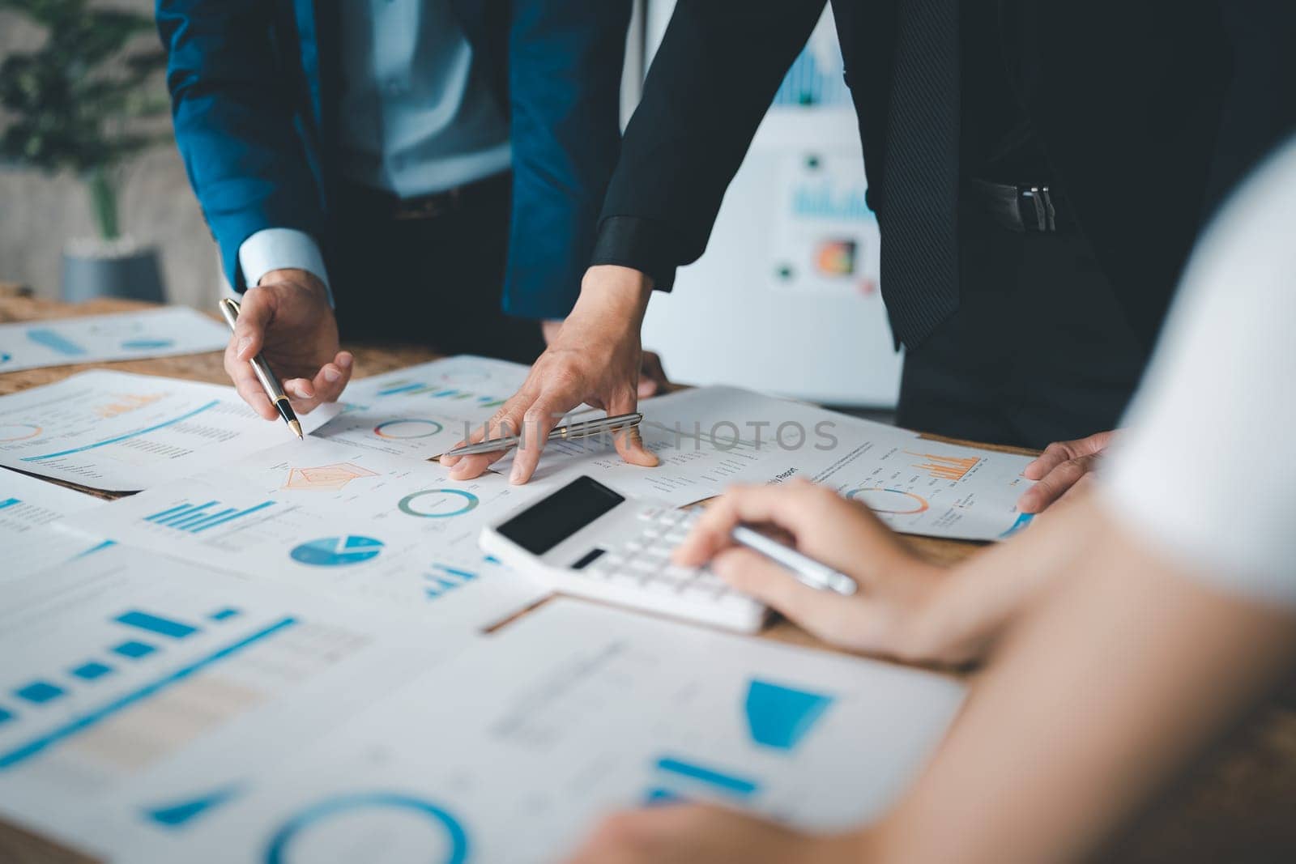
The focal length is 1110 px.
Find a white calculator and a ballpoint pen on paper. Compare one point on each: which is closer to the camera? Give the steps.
White calculator: at (616, 555), depth ≈ 55.9 cm
Ballpoint pen on paper: at (555, 434), depth ≈ 72.7 cm
Compare the depths: 55.9 < 72.7
Closer: white calculator
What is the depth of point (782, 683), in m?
0.477
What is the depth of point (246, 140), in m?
0.925
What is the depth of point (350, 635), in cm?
50.1
